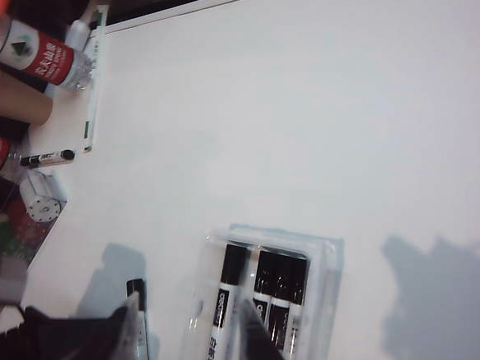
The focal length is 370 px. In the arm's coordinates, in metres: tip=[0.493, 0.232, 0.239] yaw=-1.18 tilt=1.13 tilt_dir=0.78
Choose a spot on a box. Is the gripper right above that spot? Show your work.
Box: pixel (328, 287)
Going straight down, the gripper lands at: (404, 330)
Error right in the picture ≈ -0.045 m
Error up in the picture ≈ 0.027 m
Picture right, in the arm's axes = (cos(yaw), sin(yaw)) = (cos(-1.18), sin(-1.18)) = (0.381, -0.925)
Picture up, in the arm's axes = (-sin(yaw), cos(yaw)) = (0.925, 0.381)
Move = error right × picture right + error up × picture up = -0.045 × (0.381, -0.925) + 0.027 × (0.925, 0.381) = (0.008, 0.052) m
Goal = tip + move = (0.493, 0.232) + (0.008, 0.052) = (0.501, 0.284) m
Length of the move = √(0.008² + 0.052²) = 0.053 m
Lined up (within 0.02 m)? 0.053 ≥ 0.02, so no
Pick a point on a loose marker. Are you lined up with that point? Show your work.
Loose marker: pixel (137, 288)
Going straight down, the gripper lands at: (404, 330)
Error right in the picture ≈ -0.241 m
Error up in the picture ≈ 0.038 m
Picture right, in the arm's axes = (cos(yaw), sin(yaw)) = (cos(-1.18), sin(-1.18)) = (0.381, -0.925)
Picture up, in the arm's axes = (-sin(yaw), cos(yaw)) = (0.925, 0.381)
Move = error right × picture right + error up × picture up = -0.241 × (0.381, -0.925) + 0.038 × (0.925, 0.381) = (-0.057, 0.237) m
Goal = tip + move = (0.493, 0.232) + (-0.057, 0.237) = (0.436, 0.469) m
Length of the move = √((-0.057)² + 0.237²) = 0.244 m
Lined up (within 0.02 m)? 0.244 ≥ 0.02, so no
